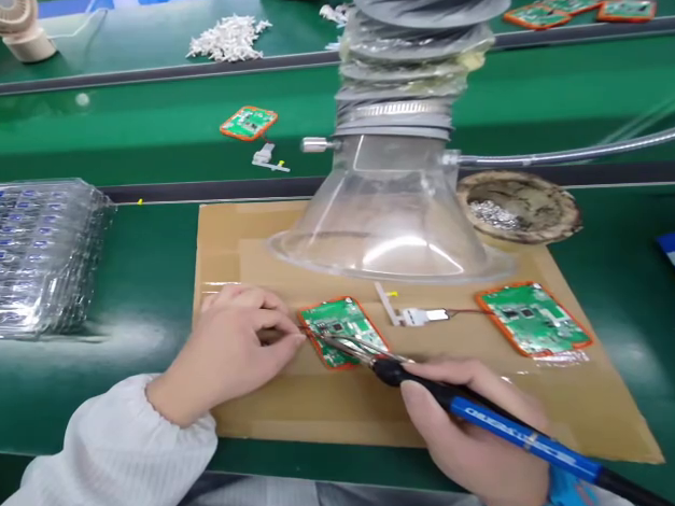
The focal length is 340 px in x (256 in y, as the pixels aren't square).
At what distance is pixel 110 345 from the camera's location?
1.120 ft

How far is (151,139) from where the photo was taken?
0.86 m

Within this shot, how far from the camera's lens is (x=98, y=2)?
937 millimetres

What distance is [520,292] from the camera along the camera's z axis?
41.4 centimetres

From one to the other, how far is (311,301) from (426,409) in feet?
0.47

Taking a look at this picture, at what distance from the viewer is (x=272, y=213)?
0.41 metres

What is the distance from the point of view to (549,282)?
43.2 cm

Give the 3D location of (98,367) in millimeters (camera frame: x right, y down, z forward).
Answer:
(-245, 163, 323)

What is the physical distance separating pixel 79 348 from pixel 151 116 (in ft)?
2.68

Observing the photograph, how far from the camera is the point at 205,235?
15.10 inches

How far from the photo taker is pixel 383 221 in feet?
0.89

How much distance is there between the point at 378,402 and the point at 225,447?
146mm

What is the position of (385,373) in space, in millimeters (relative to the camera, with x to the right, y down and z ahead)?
(30, 118, 303)

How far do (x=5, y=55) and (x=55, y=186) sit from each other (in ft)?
2.20

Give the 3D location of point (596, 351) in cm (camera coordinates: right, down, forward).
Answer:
(21.1, 10.8, 41.0)

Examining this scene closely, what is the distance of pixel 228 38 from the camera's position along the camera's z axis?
534mm

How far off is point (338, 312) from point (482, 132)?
0.94m
